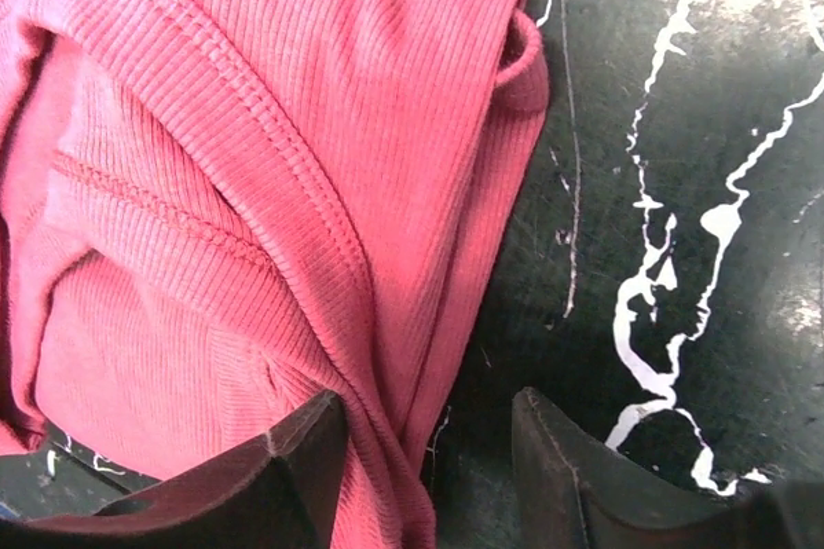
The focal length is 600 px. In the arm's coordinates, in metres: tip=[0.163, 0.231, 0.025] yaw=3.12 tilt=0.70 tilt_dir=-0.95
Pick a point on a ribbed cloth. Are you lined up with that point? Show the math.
Ribbed cloth: at (215, 168)
Spot straight below the gripper: (430, 396)
Gap right in the image ≈ -0.026 m
Gap up in the image ≈ 0.057 m
Image right, in the arm's axes = (cos(yaw), sin(yaw)) = (cos(3.12), sin(3.12)) = (-1.000, 0.022)
Image up, in the arm's axes = (-sin(yaw), cos(yaw)) = (-0.022, -1.000)
Move = gap right * image right + gap up * image up = -0.026 * (-1.000, 0.022) + 0.057 * (-0.022, -1.000) = (0.025, -0.058) m
Target = tip + move = (0.163, 0.231) + (0.025, -0.058) = (0.188, 0.173) m
Distance to move = sqrt(0.025^2 + (-0.058)^2) = 0.063 m
Lined up (within 0.02 m)? 0.063 >= 0.02, so no
